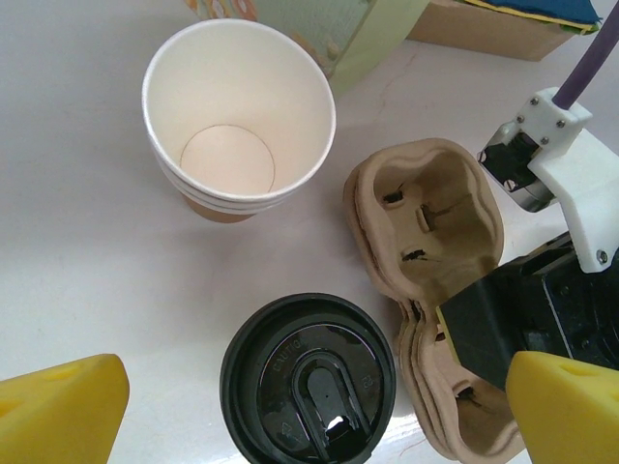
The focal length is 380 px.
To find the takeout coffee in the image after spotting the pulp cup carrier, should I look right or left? left
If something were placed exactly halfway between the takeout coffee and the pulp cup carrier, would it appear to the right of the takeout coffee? yes
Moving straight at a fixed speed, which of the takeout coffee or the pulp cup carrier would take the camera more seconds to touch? the pulp cup carrier
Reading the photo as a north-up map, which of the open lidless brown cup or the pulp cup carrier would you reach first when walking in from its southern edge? the pulp cup carrier
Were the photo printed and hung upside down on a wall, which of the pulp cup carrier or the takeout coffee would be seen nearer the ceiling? the takeout coffee
